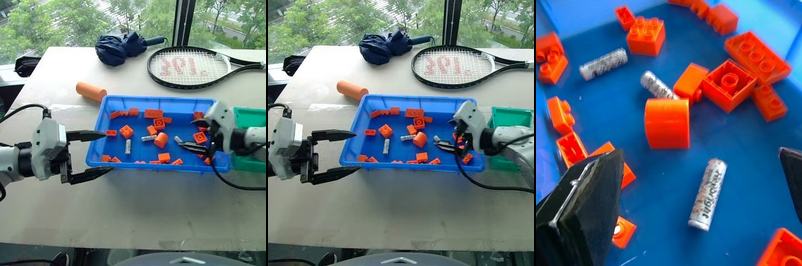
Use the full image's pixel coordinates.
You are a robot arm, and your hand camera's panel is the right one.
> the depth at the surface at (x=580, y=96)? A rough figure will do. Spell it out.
twenty-one centimetres
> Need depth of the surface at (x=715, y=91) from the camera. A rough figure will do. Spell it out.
seventeen centimetres
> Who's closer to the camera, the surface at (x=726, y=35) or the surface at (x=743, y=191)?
the surface at (x=743, y=191)
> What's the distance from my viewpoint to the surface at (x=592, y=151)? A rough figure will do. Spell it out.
seventeen centimetres
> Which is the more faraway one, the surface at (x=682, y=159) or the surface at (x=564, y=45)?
the surface at (x=564, y=45)
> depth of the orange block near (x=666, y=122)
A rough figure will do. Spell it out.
fifteen centimetres
